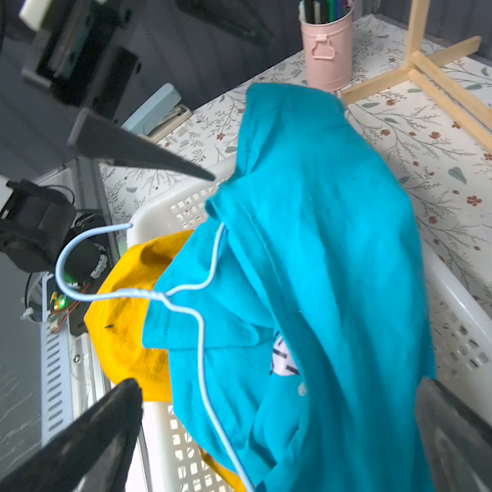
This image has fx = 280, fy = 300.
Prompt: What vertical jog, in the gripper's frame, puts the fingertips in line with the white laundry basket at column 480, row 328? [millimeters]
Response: Down: 62 mm

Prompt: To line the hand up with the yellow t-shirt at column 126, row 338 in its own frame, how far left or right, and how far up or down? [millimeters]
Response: Left: 136 mm, down: 95 mm

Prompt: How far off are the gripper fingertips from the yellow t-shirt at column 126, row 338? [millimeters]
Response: Roughly 203 mm

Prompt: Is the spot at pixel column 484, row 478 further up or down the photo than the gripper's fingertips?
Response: Down

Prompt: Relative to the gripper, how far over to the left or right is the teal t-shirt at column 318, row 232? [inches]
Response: Right: 0.9 in

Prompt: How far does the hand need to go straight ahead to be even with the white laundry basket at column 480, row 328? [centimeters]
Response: Roughly 9.5 cm

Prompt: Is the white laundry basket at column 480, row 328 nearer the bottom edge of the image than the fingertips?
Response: No

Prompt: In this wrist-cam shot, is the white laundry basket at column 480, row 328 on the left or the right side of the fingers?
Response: Right

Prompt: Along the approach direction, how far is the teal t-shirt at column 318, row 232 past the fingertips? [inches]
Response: Roughly 4.1 in

